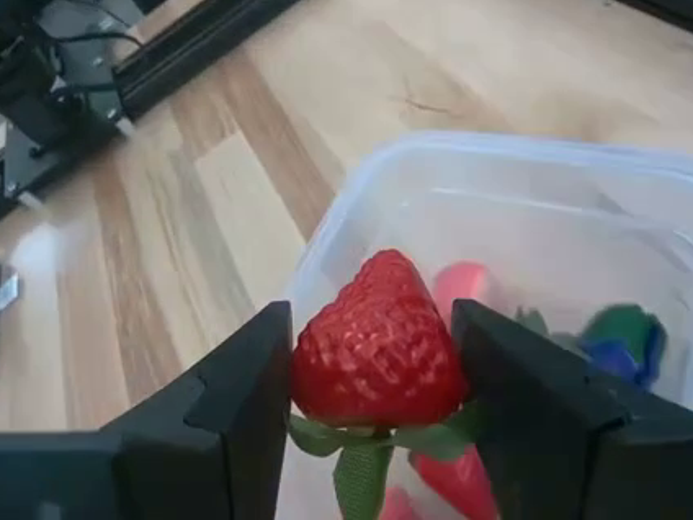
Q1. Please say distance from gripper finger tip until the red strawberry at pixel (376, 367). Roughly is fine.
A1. approximately 23 mm

